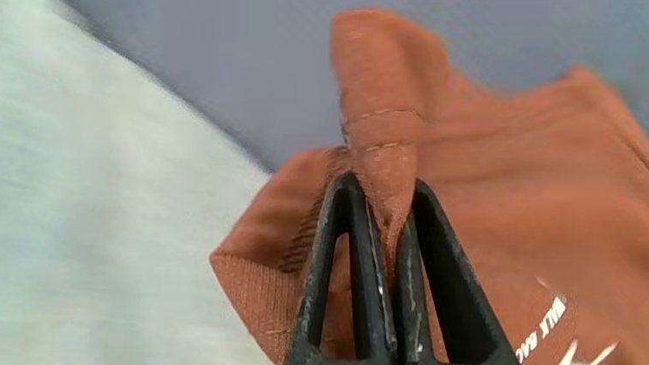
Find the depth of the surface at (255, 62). I'd say 17.2 inches.
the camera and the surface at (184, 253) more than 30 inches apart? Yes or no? no
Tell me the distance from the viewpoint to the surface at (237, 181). That's 16.4 inches.
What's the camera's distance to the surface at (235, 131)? That's 17.1 inches.
